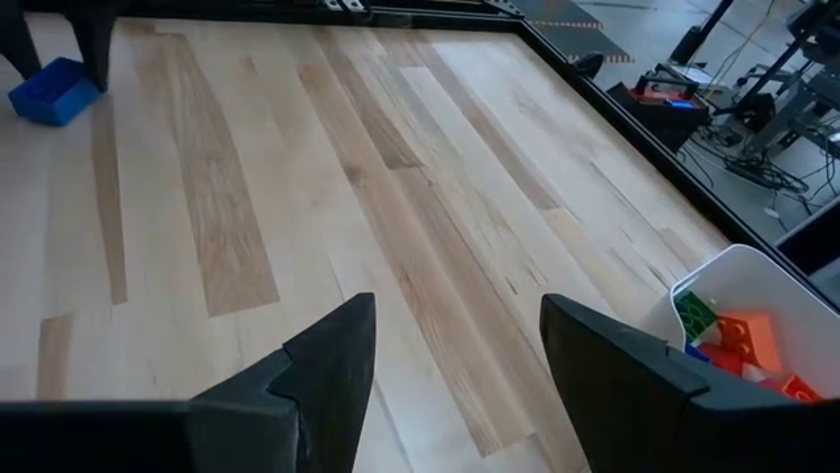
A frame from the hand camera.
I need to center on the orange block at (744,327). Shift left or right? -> right
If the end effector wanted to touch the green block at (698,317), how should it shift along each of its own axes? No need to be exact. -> right 22 cm / down 13 cm / forward 22 cm
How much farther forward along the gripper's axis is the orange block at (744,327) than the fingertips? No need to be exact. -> 20 cm
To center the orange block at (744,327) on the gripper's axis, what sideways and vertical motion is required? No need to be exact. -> right 24 cm / down 13 cm
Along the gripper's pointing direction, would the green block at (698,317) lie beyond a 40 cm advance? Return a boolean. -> false
